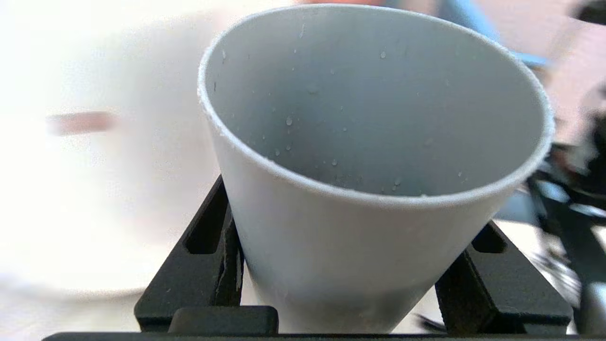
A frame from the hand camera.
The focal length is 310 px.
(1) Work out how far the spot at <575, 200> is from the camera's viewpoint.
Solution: 15 in
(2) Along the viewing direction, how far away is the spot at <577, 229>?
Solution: 14 in
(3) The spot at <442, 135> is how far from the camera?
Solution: 4 in
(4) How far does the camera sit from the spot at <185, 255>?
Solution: 3 in
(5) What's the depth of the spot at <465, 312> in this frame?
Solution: 3 in
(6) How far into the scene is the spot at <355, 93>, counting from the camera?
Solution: 4 in
